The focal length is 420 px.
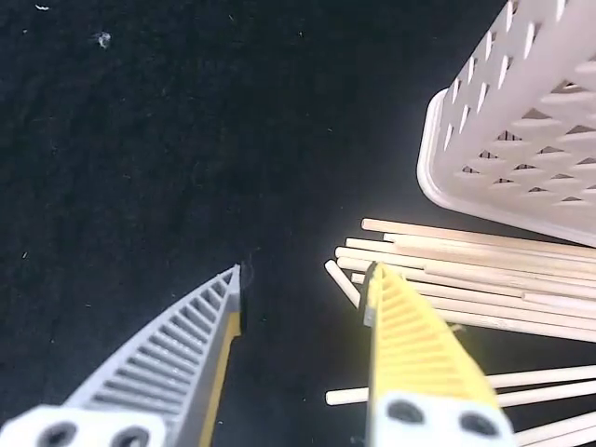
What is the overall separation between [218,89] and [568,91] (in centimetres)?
16.3

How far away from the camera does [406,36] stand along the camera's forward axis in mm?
253

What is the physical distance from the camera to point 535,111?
154mm

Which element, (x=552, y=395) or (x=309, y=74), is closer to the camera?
(x=552, y=395)

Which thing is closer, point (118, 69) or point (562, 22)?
point (562, 22)

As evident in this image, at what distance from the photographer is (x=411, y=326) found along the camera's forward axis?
106 mm

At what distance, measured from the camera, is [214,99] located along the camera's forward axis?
23.2cm

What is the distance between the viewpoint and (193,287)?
20.5 centimetres

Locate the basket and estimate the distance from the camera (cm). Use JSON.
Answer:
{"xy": [521, 112], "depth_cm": 15.1}

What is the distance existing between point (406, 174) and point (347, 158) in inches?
1.28

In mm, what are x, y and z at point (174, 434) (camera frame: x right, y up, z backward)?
(-19, -37, -73)

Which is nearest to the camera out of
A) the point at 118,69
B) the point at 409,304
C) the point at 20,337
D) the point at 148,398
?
the point at 148,398

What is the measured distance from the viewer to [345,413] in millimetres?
193

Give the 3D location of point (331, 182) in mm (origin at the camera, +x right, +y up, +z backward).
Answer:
(24, 18, -223)

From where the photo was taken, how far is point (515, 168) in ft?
0.60

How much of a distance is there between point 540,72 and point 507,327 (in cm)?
12.5

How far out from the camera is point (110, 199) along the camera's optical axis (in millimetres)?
213

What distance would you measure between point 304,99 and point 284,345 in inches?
5.16
